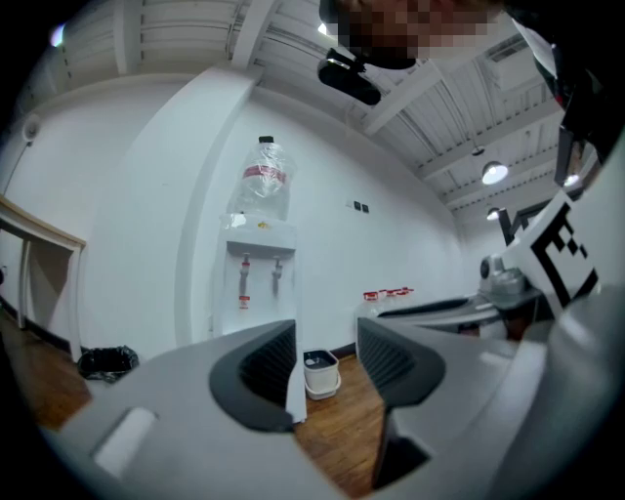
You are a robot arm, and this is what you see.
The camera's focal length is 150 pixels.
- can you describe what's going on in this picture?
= it's a wide fisheye view of a room with white walls, a beamed white ceiling and a wood-look floor. a white water dispenser with a big clear bottle on top stands against the wall, with a bin lined with a black bag off to the left. gripper jaws with dark ridged pads stick into the view from the bottom.
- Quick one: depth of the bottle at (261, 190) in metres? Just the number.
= 0.554
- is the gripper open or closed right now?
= it's open, with a clear gap between the two jaws.
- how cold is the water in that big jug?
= i can't tell the water's temperature from a photo.
